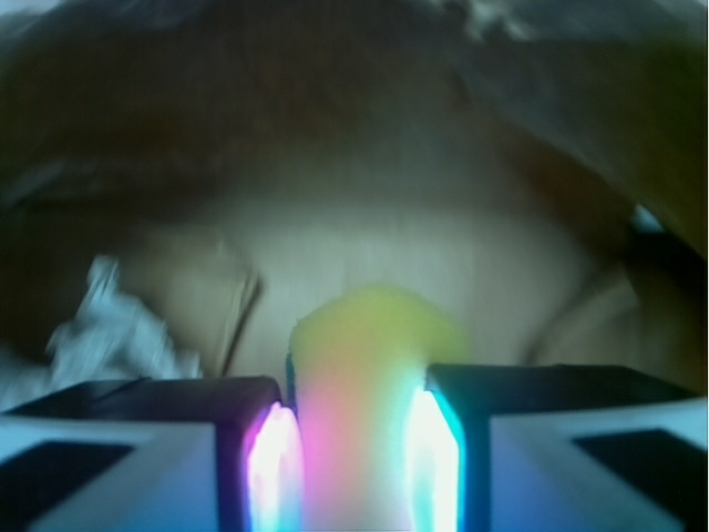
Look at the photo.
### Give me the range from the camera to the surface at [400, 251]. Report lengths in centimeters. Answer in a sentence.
From the lens, the surface at [400, 251] is about 13.7 centimeters away.

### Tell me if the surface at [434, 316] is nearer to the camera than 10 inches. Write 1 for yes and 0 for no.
1

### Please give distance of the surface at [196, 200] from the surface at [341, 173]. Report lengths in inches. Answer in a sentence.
The estimated distance from the surface at [341, 173] to the surface at [196, 200] is 2.1 inches.

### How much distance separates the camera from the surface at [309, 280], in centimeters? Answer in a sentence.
The surface at [309, 280] sits 13.4 centimeters from the camera.

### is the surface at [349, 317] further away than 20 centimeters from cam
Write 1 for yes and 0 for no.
0

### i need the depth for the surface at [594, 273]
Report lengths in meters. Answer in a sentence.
Measured from the camera, the surface at [594, 273] is 0.136 meters away.

